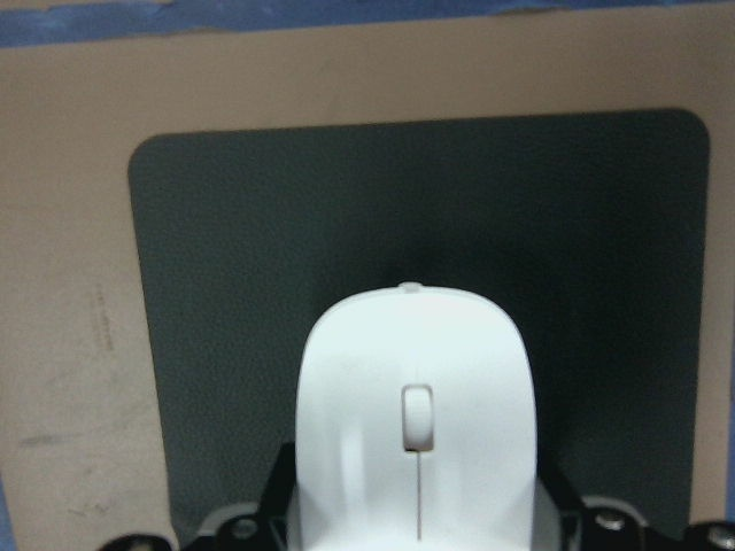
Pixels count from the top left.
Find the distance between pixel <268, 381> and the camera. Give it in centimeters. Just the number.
16.1
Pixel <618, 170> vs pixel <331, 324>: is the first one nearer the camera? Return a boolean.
False
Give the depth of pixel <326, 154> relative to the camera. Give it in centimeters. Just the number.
15.0
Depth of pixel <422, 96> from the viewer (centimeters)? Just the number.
14.8
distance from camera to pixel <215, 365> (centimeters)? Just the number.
16.0
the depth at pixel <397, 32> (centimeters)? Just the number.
14.5
